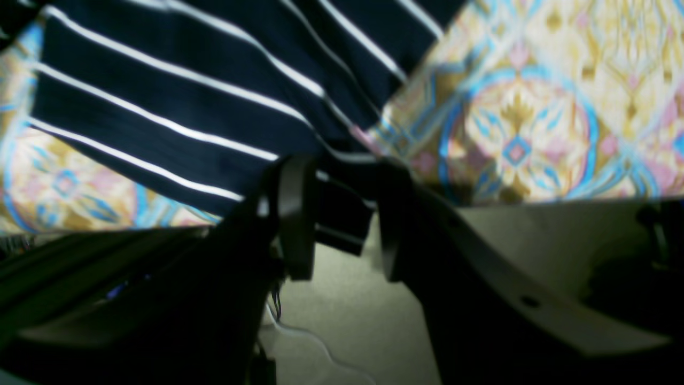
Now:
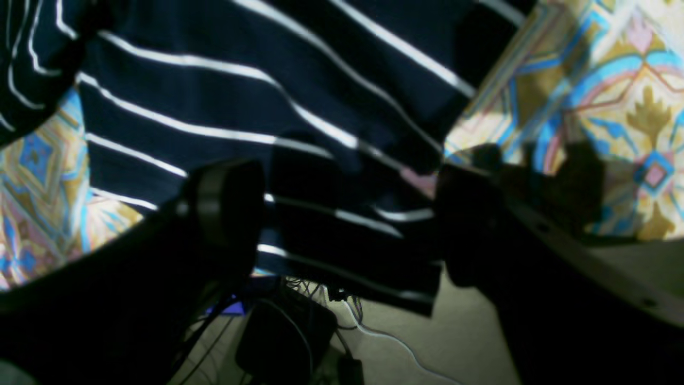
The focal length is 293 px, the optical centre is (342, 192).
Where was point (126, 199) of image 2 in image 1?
[67, 134]
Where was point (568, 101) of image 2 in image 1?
[467, 95]
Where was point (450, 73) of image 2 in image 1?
[391, 62]
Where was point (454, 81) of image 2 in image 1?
[393, 68]
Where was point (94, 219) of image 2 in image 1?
[19, 155]
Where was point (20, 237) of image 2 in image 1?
out of view
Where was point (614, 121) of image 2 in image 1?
[493, 113]
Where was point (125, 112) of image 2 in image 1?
[90, 42]
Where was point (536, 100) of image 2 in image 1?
[447, 92]
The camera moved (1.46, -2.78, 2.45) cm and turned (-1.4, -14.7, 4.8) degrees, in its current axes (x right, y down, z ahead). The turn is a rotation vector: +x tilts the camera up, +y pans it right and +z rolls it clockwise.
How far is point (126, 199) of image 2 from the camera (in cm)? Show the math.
Same point in image 1: (67, 134)
Lens distortion: small
With the camera's turn undone = (67, 134) rotated by (1.4, 14.7, -4.8) degrees = (179, 154)
Parallax in x = 179 - 126 = 53 px
Pixels from centre = 179 - 342 = -163 px
Depth = (focal length * move right - pixels from centre * move ahead) / parallax = (293 * 1.46 - (-163) * 2.45) / 53 = (427.78 - (-399.35)) / 53 = 827.13 / 53 = 15.6 cm
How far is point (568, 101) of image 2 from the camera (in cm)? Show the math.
Same point in image 1: (467, 95)
Lens distortion: small
With the camera's turn undone = (467, 95) rotated by (1.4, 14.7, -4.8) degrees = (560, 55)
Parallax in y = 55 - 101 = -46 px
Pixels from centre = 55 - 192 = -137 px
Depth = (focal length * move down - pixels from centre * move ahead) / parallax = (293 * (-2.78) - (-137) * 2.45) / (-46) = (-814.54 - (-335.65)) / (-46) = -478.89 / (-46) = 10.4 cm
